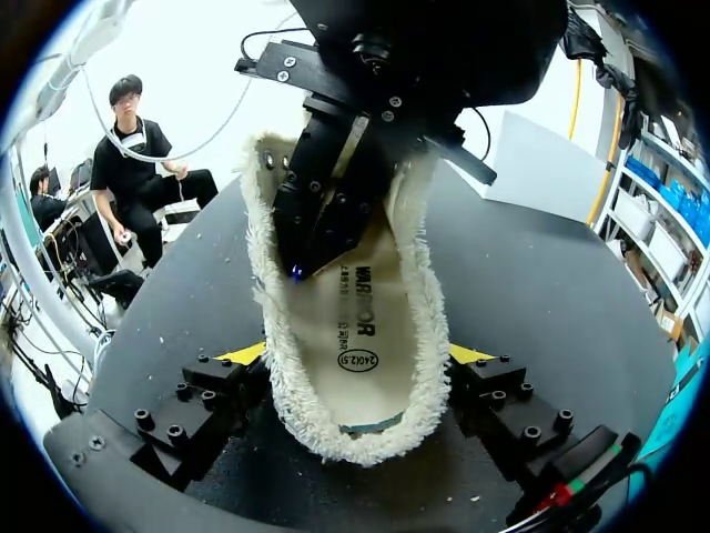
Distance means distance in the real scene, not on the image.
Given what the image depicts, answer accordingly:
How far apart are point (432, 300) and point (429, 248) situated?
0.381ft

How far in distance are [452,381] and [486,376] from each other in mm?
20

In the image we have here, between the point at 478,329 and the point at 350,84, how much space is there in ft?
0.505

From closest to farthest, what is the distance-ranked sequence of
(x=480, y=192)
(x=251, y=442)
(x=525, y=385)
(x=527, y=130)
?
(x=525, y=385), (x=251, y=442), (x=527, y=130), (x=480, y=192)

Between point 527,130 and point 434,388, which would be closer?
point 434,388

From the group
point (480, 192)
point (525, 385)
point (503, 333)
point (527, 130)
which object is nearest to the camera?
point (525, 385)

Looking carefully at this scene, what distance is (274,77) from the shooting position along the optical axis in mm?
72

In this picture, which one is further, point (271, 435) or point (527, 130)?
point (527, 130)

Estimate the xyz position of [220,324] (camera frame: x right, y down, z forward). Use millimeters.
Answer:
(-86, 39, 127)

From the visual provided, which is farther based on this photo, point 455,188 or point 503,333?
point 455,188

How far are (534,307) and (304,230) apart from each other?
0.181 metres

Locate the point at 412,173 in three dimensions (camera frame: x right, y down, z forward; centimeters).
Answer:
(2.6, -4.3, 10.3)

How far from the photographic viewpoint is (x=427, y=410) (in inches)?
2.56

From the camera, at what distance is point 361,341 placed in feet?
0.337

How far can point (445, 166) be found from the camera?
41.3 cm

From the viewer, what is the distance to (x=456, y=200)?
0.936 feet

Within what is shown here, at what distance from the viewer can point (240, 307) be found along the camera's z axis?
0.140 meters

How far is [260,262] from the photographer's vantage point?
8.9cm

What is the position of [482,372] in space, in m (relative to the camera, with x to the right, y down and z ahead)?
(0.042, 0.037, 0.065)

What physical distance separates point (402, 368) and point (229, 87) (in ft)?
5.856

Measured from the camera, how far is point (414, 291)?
0.097 metres

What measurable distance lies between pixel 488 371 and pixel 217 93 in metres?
1.846

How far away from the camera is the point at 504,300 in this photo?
0.154 metres
